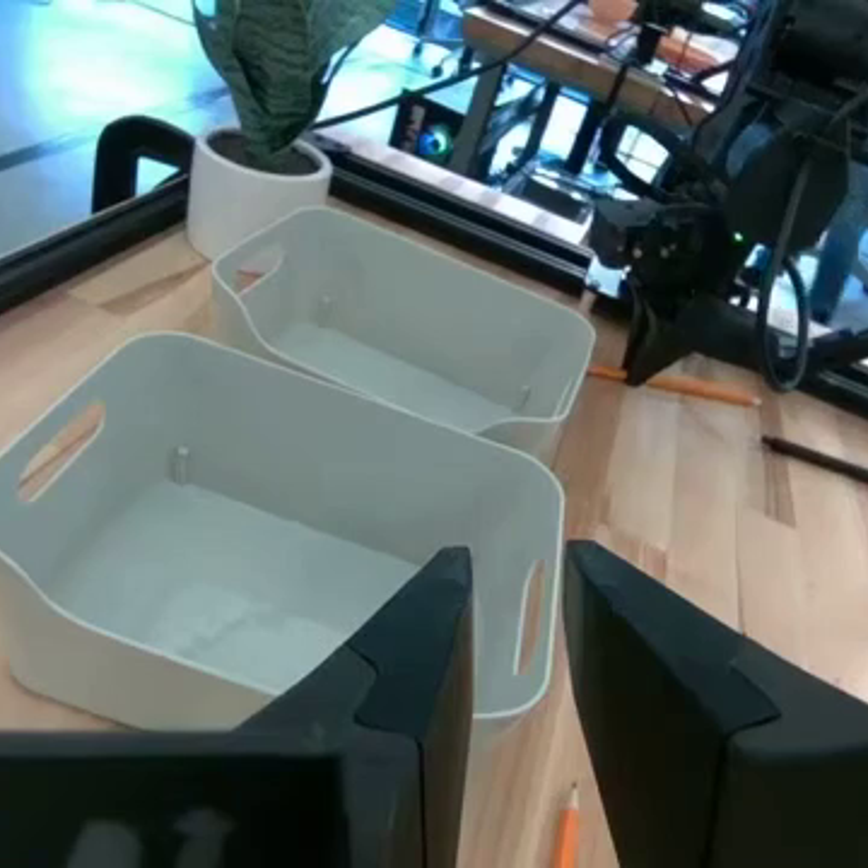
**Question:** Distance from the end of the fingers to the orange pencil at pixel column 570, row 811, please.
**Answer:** roughly 23.7 cm

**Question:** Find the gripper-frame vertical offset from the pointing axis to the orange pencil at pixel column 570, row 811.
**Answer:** 18.6 cm down

